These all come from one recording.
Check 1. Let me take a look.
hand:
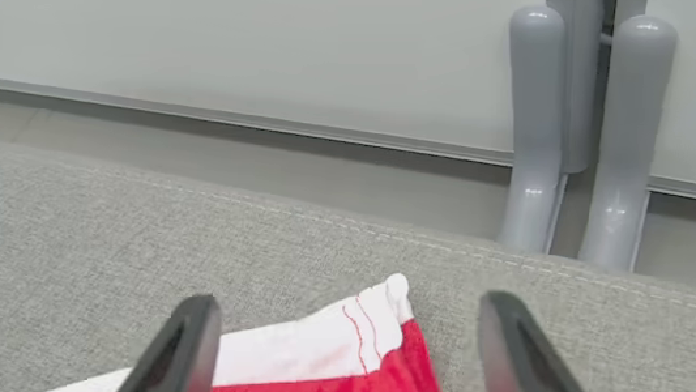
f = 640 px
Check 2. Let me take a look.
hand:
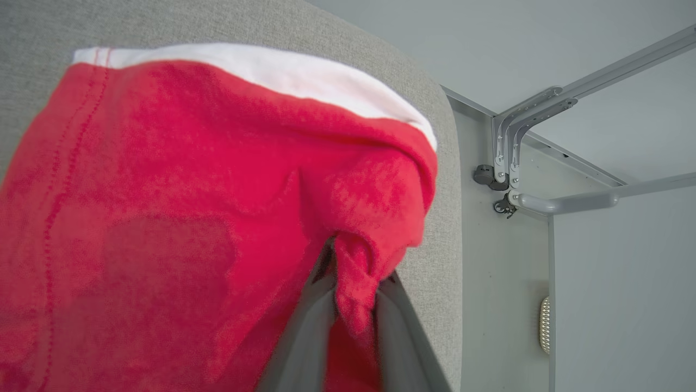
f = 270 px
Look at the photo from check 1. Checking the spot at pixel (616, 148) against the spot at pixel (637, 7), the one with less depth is the spot at pixel (637, 7).
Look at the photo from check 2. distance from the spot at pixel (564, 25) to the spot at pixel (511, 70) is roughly 136 millimeters
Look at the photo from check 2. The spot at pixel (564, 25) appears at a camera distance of 521 millimeters.
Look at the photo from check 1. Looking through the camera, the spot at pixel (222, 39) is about 600 millimeters away.
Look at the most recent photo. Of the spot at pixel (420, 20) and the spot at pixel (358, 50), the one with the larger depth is the spot at pixel (420, 20).
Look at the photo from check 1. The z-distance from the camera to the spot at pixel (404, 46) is 508 millimeters.
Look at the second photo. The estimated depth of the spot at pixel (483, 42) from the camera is 571 millimeters.
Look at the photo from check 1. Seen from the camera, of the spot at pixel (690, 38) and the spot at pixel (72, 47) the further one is the spot at pixel (72, 47).
